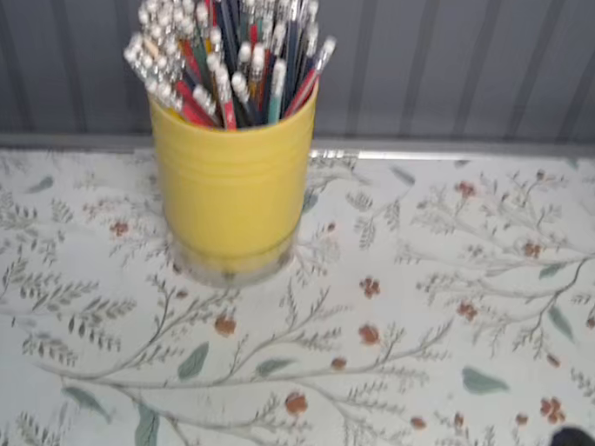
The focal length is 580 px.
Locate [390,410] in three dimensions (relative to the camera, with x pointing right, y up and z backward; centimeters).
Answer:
(6.0, -11.2, -41.5)

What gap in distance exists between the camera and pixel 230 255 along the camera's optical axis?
424 mm

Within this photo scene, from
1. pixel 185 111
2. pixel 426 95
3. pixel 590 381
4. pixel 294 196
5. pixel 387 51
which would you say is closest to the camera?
pixel 185 111

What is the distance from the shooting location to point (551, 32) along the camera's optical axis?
1.712 ft

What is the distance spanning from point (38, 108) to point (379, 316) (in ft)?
1.21

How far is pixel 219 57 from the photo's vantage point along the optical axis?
1.117 feet

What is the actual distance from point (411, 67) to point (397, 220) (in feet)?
0.44

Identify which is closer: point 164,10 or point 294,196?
point 164,10

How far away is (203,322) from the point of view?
44.4cm

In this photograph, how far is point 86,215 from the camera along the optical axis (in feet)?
1.63

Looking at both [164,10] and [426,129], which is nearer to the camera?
[164,10]

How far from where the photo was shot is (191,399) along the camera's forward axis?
408mm

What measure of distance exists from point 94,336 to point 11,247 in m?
0.11

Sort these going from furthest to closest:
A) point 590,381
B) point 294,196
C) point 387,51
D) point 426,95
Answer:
1. point 426,95
2. point 387,51
3. point 590,381
4. point 294,196

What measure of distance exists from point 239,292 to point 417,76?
0.831ft

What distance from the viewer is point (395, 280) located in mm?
482

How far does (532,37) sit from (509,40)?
2.1cm

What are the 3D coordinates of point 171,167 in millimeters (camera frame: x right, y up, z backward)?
(-83, 36, -379)

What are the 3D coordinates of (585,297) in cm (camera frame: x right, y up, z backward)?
(22.3, -5.0, -48.6)

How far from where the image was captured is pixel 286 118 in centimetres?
35.1

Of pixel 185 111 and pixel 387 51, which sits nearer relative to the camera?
pixel 185 111

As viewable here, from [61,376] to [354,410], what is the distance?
0.650ft

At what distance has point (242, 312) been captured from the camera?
1.484ft
